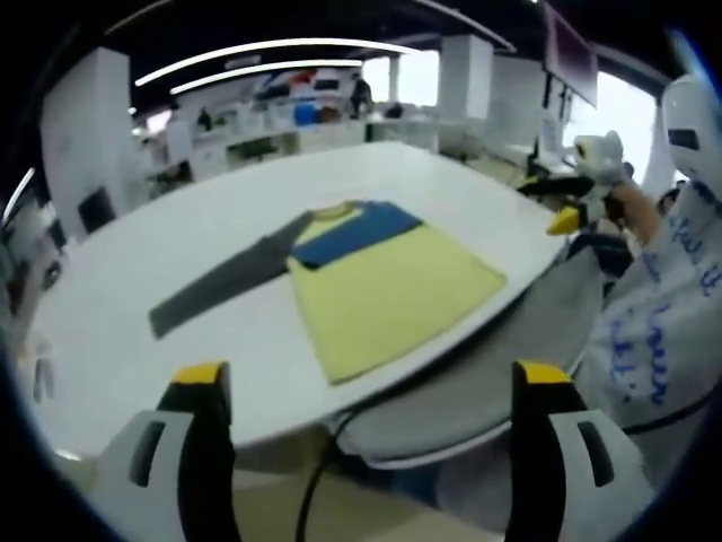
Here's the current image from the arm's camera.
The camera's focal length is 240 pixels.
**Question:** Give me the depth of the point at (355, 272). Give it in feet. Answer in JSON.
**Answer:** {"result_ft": 1.4}

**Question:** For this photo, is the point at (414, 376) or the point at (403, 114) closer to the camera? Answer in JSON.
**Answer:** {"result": "point at (414, 376)"}

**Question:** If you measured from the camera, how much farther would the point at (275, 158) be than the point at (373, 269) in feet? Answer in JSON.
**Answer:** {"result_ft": 8.4}

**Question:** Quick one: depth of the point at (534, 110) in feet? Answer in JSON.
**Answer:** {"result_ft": 10.2}

